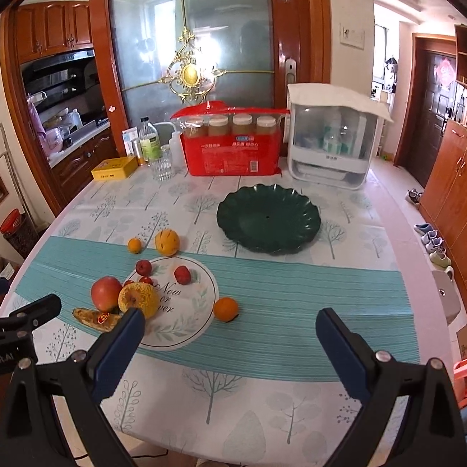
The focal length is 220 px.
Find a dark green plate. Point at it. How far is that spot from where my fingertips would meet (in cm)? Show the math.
Where the fingertips would meet: pixel (232, 307), depth ~ 12.9 cm
Dark green plate: pixel (272, 219), depth ~ 49.8 cm
Ahead = object depth - fingertip depth = 49.8 - 12.9 = 36.9 cm
Right of the fingertips ~ 9.6 cm
Down from the fingertips ~ -9.9 cm
Distance = sqrt(ahead**2 + right**2 + down**2) = sqrt(36.9**2 + 9.6**2 + (-9.9)**2) = 39.4 cm
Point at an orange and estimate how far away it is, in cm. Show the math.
Pixel: (226, 308)
Opposite edges: (213, 309), (238, 309)
Apparent size = 238 - 213 = 25 px
Actual size ~ 4.0 cm
Depth = focal length * actual size / apparent size = 220 * 4.0 / 25 = 35.2 cm
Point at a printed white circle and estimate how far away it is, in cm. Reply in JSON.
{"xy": [184, 313], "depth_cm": 35.9}
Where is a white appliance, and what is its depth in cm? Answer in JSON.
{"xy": [336, 125], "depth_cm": 48.1}
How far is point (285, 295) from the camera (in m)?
0.373
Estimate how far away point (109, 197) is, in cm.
63.8
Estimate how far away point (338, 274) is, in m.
0.392
